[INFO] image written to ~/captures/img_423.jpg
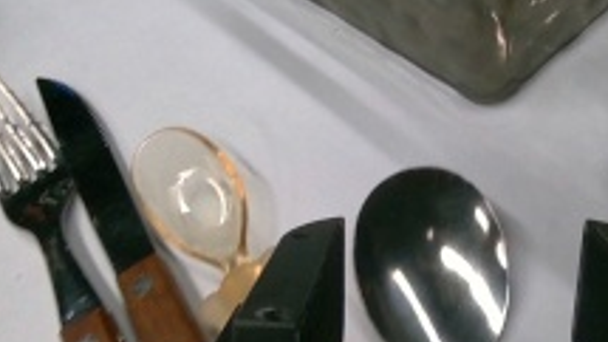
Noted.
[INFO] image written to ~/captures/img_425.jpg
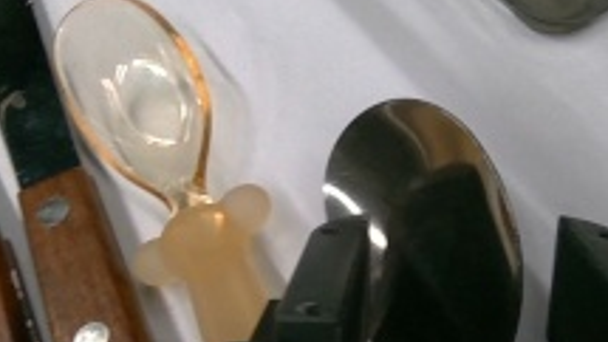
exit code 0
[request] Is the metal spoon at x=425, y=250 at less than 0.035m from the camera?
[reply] no
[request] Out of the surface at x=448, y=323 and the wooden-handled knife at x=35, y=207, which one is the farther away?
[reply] the wooden-handled knife at x=35, y=207
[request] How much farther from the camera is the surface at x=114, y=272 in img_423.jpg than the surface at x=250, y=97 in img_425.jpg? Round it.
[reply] 0.04m
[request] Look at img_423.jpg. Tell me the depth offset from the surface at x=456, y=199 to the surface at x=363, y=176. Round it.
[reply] around 0.03m
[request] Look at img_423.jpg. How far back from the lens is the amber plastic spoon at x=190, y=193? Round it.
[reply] around 0.19m
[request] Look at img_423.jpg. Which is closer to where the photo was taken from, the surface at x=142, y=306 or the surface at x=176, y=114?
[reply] the surface at x=142, y=306
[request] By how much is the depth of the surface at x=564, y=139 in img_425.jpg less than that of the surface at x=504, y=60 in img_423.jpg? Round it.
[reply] 0.05m
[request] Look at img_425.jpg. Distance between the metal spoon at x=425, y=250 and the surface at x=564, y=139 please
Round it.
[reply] around 0.05m
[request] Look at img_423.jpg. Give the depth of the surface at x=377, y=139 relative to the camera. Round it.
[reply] around 0.18m
